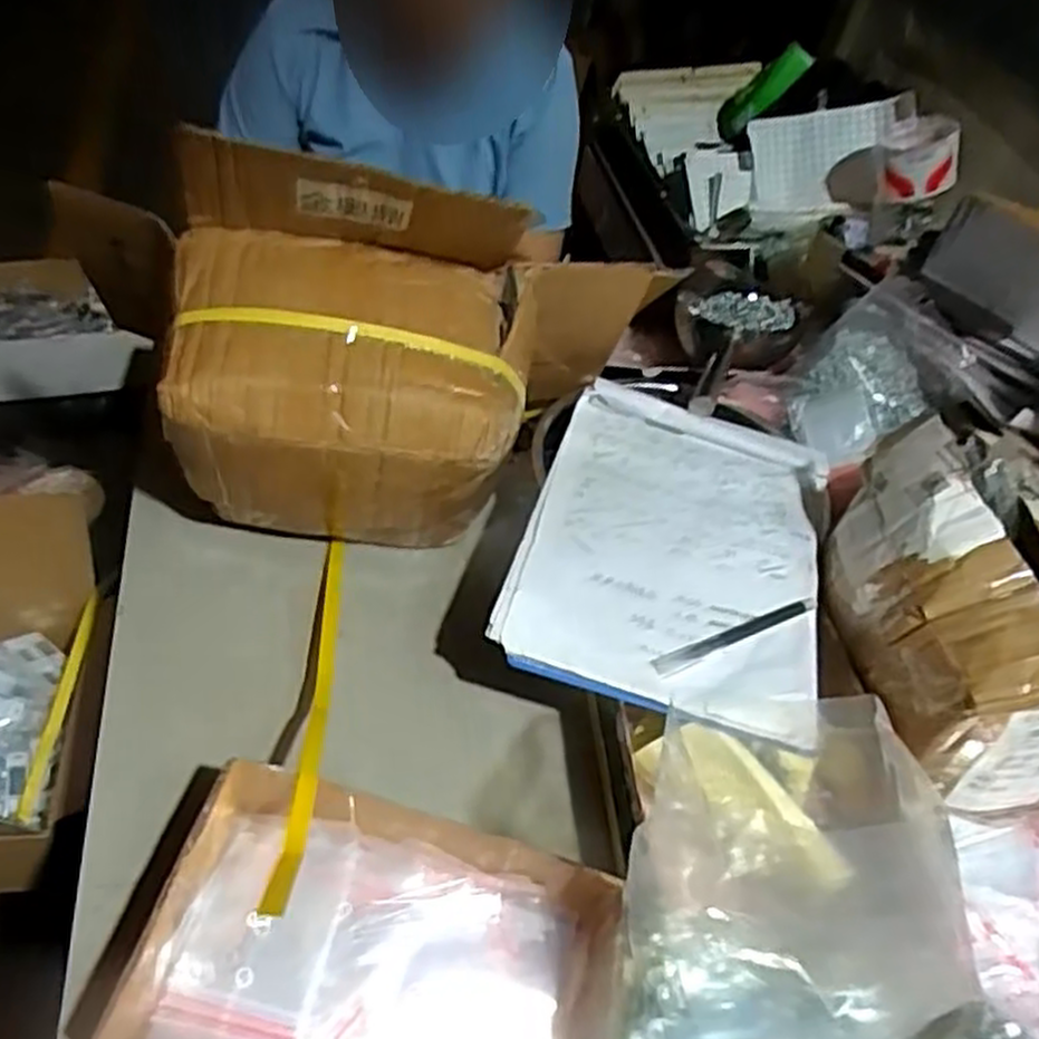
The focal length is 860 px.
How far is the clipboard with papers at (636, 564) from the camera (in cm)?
66.7
